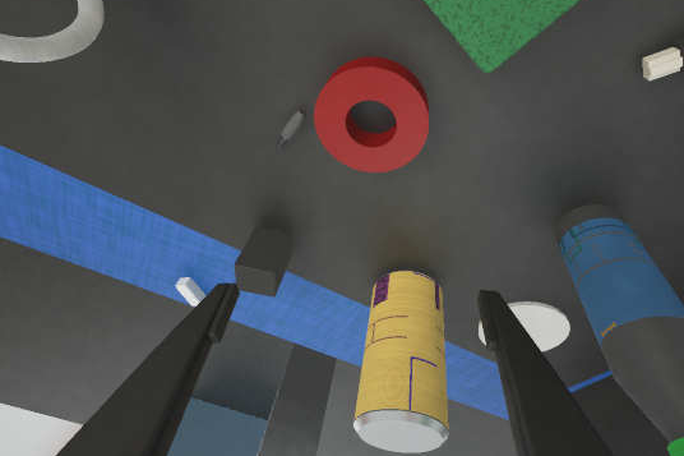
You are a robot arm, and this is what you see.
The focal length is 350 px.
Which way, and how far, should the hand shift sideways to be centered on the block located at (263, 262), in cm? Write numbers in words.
left nine centimetres
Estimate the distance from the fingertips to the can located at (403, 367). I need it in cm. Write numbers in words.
fourteen centimetres
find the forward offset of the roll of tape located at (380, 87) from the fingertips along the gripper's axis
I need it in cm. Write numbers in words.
eleven centimetres
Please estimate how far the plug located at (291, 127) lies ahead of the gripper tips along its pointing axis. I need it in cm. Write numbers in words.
thirteen centimetres
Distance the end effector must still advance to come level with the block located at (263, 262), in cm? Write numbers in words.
ten centimetres
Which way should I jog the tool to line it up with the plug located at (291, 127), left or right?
left
